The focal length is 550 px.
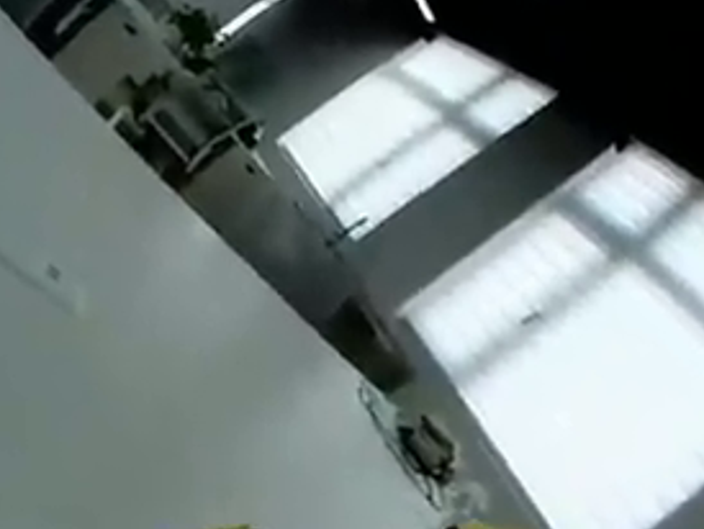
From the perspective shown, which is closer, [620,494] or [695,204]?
[620,494]

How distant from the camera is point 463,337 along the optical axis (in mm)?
2748

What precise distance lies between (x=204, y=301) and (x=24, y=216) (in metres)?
0.373

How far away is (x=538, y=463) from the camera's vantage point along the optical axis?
2195 mm

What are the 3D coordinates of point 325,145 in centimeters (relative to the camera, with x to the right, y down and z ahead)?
(-21.8, -96.7, 432.3)

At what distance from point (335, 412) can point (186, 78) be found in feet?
8.580

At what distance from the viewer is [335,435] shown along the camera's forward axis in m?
0.958

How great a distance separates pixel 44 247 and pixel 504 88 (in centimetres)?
384.6

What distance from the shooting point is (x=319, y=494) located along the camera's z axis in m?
0.700

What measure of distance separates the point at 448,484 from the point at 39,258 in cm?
144.3

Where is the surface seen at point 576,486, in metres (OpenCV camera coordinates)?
(0.967, 0.943, 2.047)

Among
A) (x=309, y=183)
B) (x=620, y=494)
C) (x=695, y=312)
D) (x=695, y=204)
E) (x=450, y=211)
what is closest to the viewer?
(x=620, y=494)

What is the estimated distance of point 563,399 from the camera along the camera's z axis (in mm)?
2313

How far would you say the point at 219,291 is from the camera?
921 millimetres

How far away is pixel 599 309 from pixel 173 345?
2362 millimetres

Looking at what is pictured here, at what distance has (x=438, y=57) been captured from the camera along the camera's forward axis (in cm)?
441.0

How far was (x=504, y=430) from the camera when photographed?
235.8 centimetres

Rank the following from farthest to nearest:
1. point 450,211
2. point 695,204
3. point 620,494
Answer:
point 450,211
point 695,204
point 620,494

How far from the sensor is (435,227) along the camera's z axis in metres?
3.247

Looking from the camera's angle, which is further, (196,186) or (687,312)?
(196,186)

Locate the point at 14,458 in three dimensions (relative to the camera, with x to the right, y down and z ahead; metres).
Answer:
(-0.211, 0.118, 0.275)

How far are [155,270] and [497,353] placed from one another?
2.190 meters

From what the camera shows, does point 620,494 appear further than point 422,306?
No
